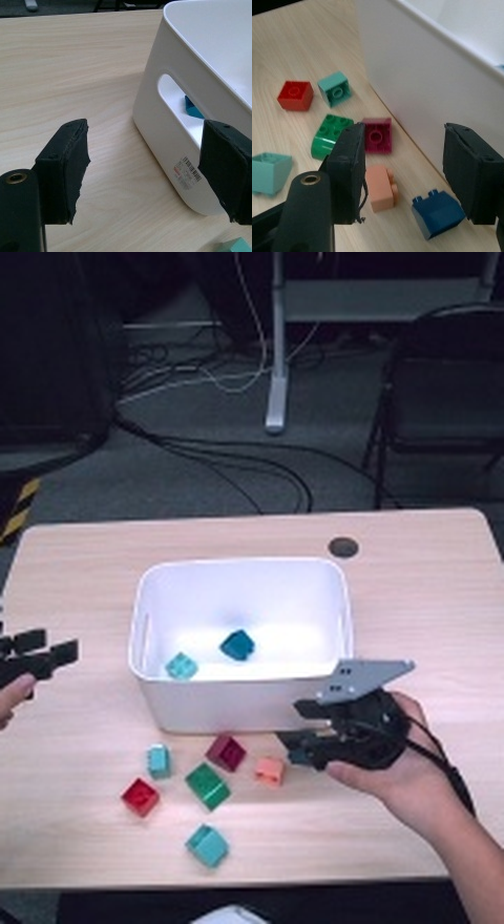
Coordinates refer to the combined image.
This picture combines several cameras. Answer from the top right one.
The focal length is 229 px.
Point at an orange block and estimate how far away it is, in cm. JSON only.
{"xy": [380, 188], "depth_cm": 18.8}
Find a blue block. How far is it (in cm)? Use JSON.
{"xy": [436, 213], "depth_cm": 17.5}
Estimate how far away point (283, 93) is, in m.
0.275
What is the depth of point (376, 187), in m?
0.189
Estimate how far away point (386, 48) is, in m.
0.187
